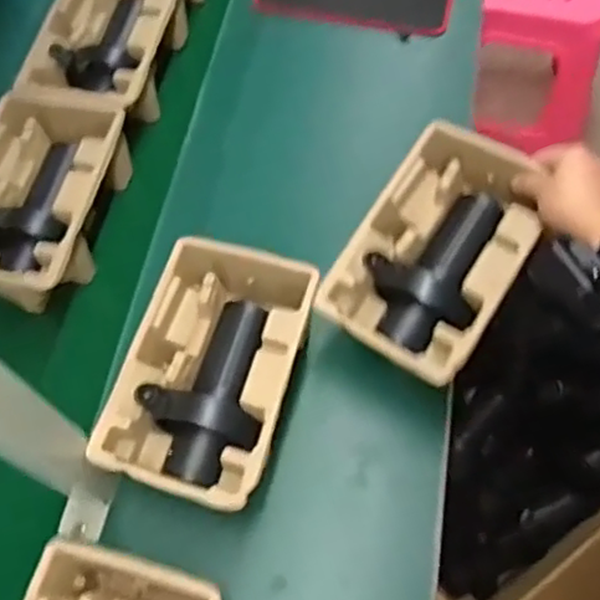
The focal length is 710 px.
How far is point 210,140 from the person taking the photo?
87.4cm

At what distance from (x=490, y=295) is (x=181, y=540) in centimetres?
36.3

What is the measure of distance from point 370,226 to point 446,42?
0.380 m

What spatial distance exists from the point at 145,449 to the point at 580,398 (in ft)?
2.667

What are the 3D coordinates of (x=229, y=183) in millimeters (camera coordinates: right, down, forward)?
(-90, -148, 891)

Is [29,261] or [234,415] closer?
[234,415]

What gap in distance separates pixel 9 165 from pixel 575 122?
109.4 cm

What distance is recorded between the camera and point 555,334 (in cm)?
119.9

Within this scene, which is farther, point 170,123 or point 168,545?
point 170,123

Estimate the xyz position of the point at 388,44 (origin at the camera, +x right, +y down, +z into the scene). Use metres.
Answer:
(0.117, -0.339, 0.920)

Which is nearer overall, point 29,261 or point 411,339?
point 411,339

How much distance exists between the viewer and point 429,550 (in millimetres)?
645

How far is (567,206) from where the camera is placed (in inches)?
23.32

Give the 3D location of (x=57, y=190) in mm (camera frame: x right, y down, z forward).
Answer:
(-255, -115, 738)

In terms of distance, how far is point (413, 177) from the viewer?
0.689m

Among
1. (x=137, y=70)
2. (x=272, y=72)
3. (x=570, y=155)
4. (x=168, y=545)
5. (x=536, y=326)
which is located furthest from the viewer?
(x=536, y=326)

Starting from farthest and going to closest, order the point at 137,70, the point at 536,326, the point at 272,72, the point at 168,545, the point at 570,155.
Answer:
the point at 536,326 → the point at 272,72 → the point at 137,70 → the point at 168,545 → the point at 570,155

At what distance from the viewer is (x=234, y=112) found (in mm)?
889

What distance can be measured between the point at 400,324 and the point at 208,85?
16.50 inches

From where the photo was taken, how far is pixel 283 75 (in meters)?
0.907

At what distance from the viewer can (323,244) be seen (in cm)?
94.3

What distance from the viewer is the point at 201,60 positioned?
94.8 centimetres

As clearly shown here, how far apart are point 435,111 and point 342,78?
133 millimetres
